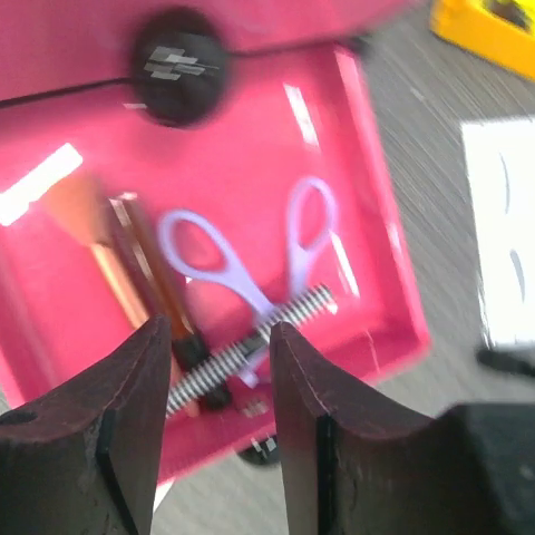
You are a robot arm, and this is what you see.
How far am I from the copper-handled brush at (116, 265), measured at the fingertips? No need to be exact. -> It measures 3 in.
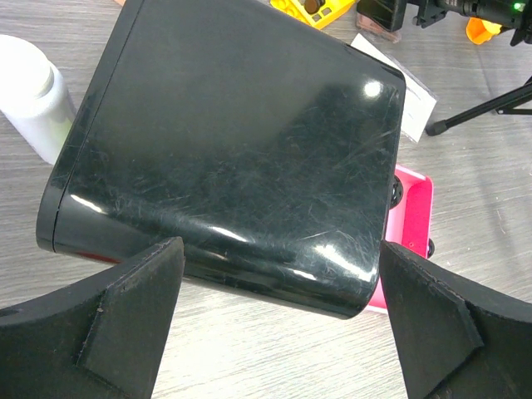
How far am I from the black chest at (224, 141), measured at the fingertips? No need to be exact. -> It measures 3 in.
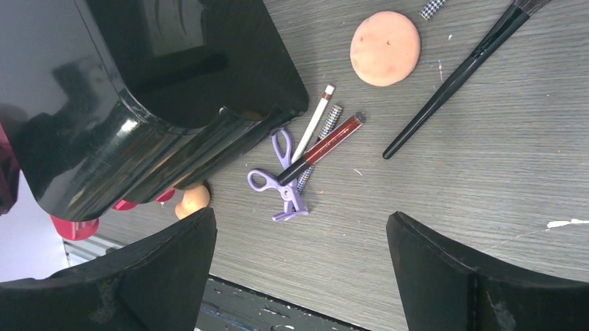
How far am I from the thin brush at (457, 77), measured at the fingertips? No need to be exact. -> It measures 7 in.
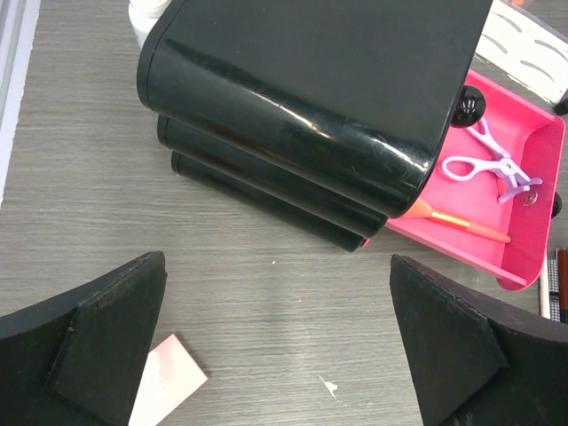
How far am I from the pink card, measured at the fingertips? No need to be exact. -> It measures 10 in.
